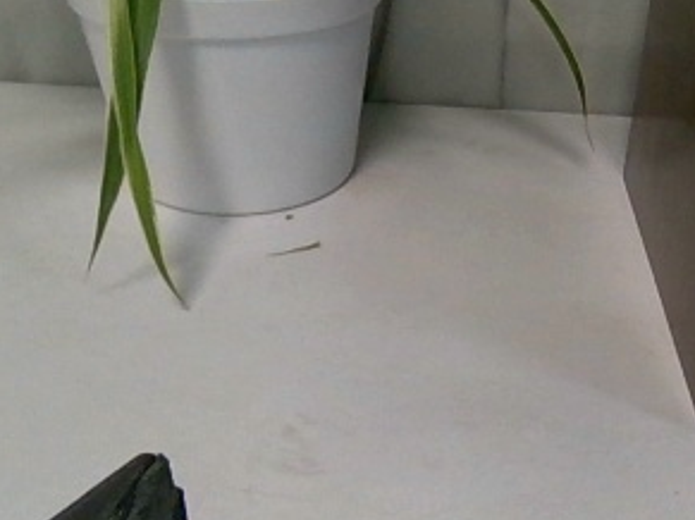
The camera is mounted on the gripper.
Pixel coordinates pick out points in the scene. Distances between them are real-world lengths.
Query: how far apart the spot at column 273, row 63 and the spot at column 462, row 337
Result: 17.5 centimeters or so.
Query: What's the distance to the spot at column 524, row 375 from the camera position?
Result: Close to 43.1 centimeters.
Query: what is distance of the spot at column 562, row 242 to the camera
Result: Estimated at 54.2 centimeters.
Query: Let me know whether the spot at column 459, row 361 is farther from the camera than 30 centimeters.
Result: Yes
Query: I'm wondering how far the spot at column 524, row 375 is from the spot at column 562, row 242.
Result: My estimate is 13.5 centimeters.
Query: What's the range from the camera to the spot at column 249, row 323?
Result: Roughly 47.2 centimeters.
Query: Distance of the spot at column 273, row 63 from camera < 100 centimeters?
Result: Yes
